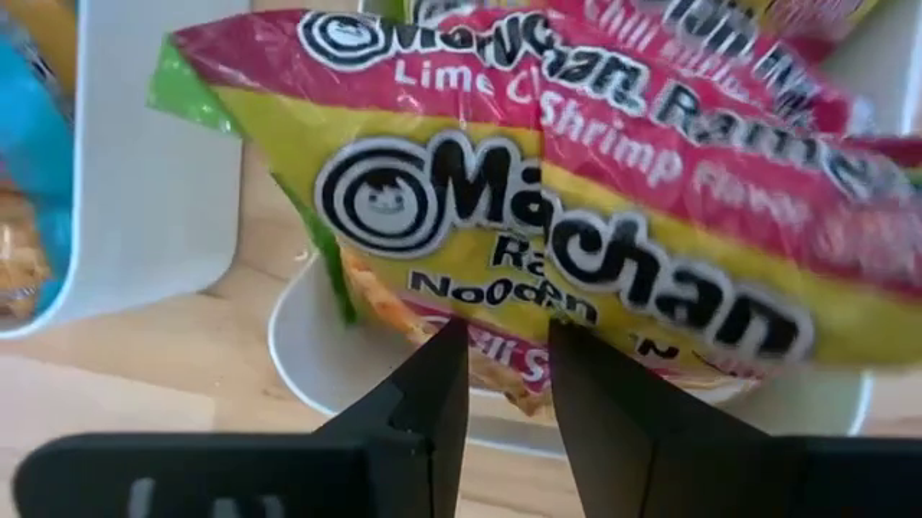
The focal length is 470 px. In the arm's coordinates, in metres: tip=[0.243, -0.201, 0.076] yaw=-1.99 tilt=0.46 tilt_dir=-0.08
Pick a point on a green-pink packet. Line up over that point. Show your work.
Green-pink packet: pixel (578, 288)
Going straight down, the gripper lands at: (514, 341)
Gap right in the picture ≈ 0.013 m
Gap up in the picture ≈ 0.012 m
Picture right, in the arm's axes = (cos(yaw), sin(yaw)) = (cos(-1.99), sin(-1.99)) = (-0.407, -0.913)
Picture up, in the arm's axes = (-sin(yaw), cos(yaw)) = (0.913, -0.407)
Move = gap right × picture right + gap up × picture up = 0.013 × (-0.407, -0.913) + 0.012 × (0.913, -0.407) = (0.006, -0.017) m
Goal = tip + move = (0.243, -0.201) + (0.006, -0.017) = (0.249, -0.218) m
Distance to move = √(0.006² + (-0.017)²) = 0.018 m
Already lined up (within 0.02 m)? 0.018 < 0.02, so yes
